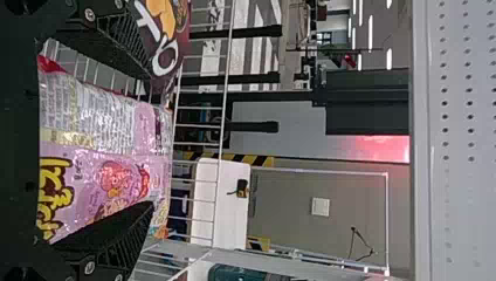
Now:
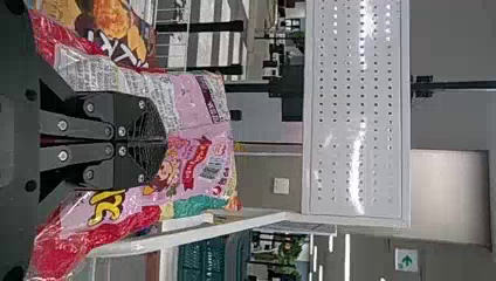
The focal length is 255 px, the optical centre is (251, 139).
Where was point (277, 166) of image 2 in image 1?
[318, 185]
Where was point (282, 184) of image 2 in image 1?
[321, 205]
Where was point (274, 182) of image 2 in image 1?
[312, 202]
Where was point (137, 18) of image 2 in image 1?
out of view
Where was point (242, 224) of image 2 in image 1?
out of view
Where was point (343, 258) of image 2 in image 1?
out of view
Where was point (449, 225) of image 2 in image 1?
out of view
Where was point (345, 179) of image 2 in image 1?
out of view
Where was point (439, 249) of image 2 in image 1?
out of view
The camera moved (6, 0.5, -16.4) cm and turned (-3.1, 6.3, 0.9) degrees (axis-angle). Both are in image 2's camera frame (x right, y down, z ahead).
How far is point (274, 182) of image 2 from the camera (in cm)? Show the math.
Match in image 1: (312, 202)
Lens distortion: small
With the camera's turn undone = (312, 202) rotated by (3.1, -6.3, -0.9) degrees = (283, 186)
Parallax in x = 283 - 274 = 9 px, too small to triangulate
Estimated depth ~ 209.1 cm
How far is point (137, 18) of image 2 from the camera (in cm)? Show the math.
Match in image 1: out of view, so can't triangulate
Estimated depth ~ 40.9 cm
